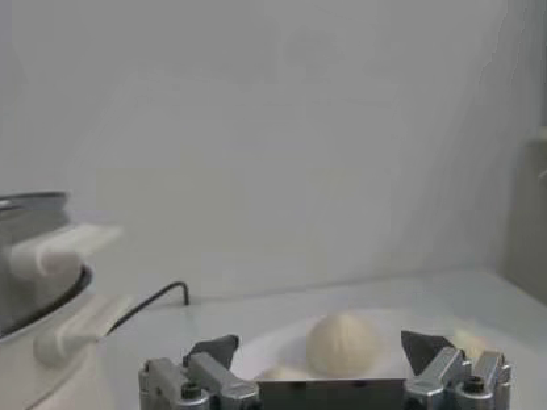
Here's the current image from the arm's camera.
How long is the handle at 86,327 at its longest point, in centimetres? It comes to about 7.9 centimetres.
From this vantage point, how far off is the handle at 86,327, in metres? Depth: 0.298 metres.
